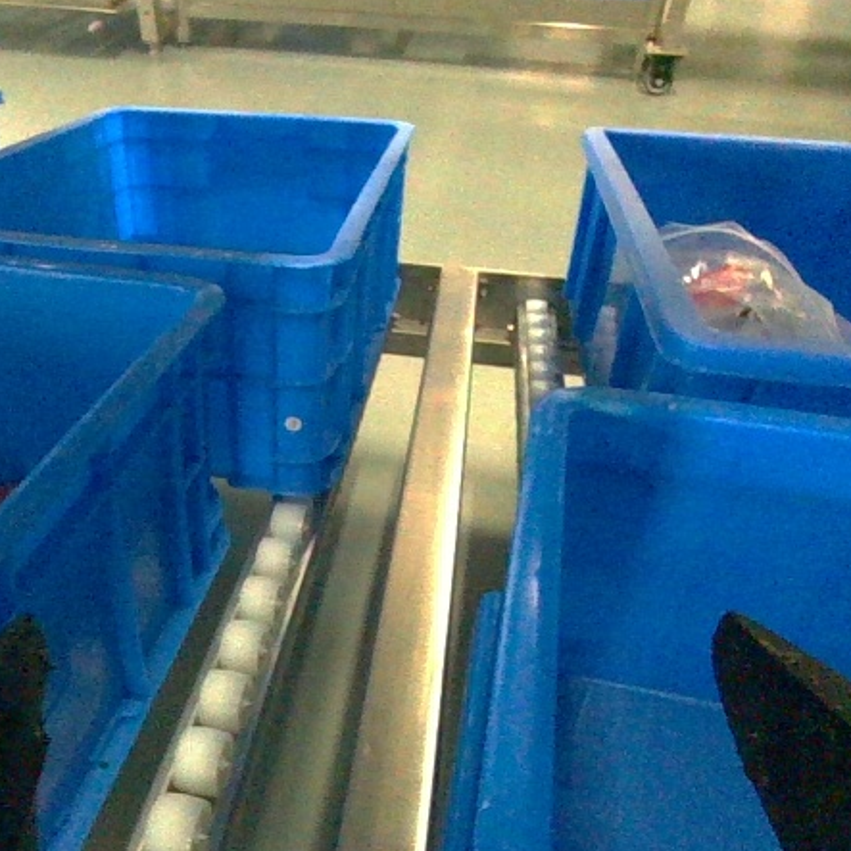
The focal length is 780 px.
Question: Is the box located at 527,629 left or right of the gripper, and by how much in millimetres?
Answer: 50 millimetres to the right

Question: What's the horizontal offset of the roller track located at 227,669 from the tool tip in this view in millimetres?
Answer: 55 millimetres to the left

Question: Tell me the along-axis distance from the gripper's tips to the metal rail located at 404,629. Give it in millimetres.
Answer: Around 236 millimetres

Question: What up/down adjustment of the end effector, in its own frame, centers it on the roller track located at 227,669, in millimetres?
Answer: 236 millimetres down

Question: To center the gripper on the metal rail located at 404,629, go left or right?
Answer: Right

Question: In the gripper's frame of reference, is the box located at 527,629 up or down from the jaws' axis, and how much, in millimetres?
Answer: 75 millimetres down

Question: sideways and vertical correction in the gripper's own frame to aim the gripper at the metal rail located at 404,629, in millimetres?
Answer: 40 millimetres to the right, 210 millimetres down

